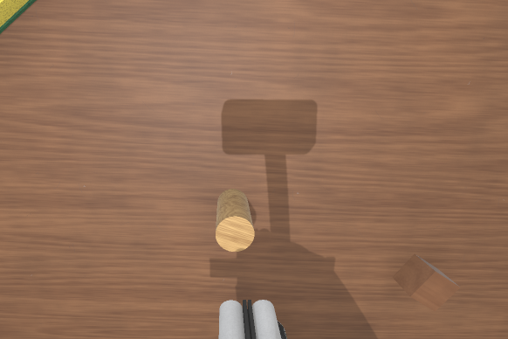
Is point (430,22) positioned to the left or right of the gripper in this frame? right
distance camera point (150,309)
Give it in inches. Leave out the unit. 14.9
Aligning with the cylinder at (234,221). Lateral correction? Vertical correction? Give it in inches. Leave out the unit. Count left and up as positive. (+0.1, +0.5)
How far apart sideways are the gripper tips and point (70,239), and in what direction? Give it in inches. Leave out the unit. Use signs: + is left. +7.4
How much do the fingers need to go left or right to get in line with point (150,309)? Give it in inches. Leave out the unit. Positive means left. +4.1
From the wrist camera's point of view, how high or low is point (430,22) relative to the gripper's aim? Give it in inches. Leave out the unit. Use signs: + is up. +6.8
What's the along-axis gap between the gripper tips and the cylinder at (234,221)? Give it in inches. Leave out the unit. 3.9
